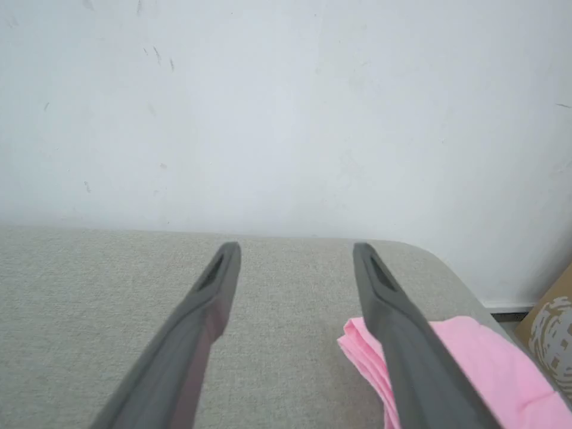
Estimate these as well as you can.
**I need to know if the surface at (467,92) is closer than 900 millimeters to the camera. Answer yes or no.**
Yes

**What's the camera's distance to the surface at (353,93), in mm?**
I'd say 435 millimeters.

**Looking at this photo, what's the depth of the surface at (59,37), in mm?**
Approximately 369 millimeters.

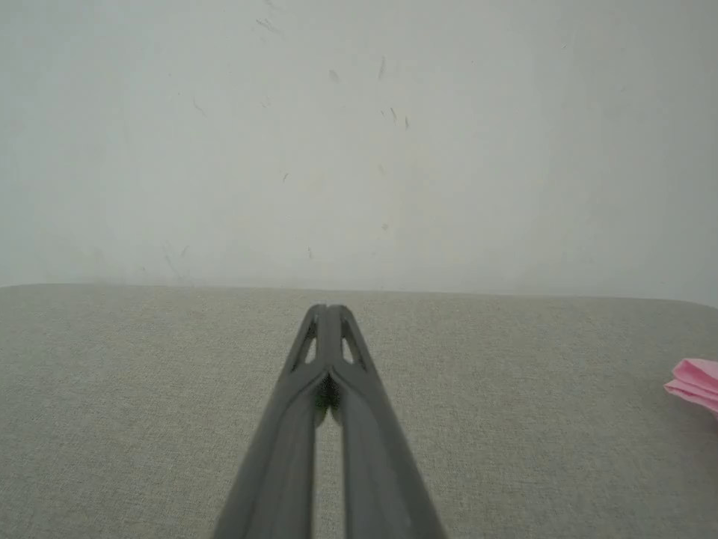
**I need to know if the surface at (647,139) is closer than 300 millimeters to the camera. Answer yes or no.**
No

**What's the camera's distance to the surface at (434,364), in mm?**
I'd say 334 millimeters.

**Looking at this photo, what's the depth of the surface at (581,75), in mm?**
Approximately 458 millimeters.

